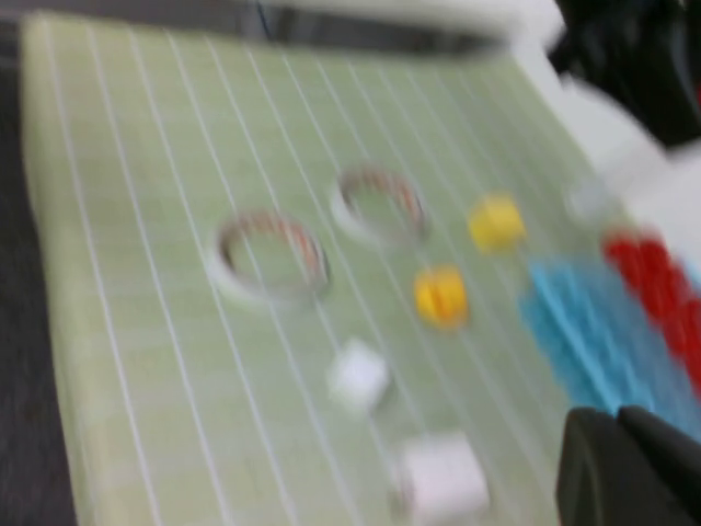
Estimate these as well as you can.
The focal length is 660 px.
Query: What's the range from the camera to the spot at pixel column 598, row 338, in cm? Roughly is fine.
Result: Around 52 centimetres.
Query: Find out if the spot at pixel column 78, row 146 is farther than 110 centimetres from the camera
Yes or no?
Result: no
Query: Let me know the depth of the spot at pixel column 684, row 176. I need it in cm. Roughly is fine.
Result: It's roughly 69 centimetres from the lens.
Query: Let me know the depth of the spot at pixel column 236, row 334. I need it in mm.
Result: Maybe 462 millimetres.
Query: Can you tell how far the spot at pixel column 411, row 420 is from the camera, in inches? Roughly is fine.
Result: 18 inches.
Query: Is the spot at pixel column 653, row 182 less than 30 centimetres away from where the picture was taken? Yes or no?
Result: no
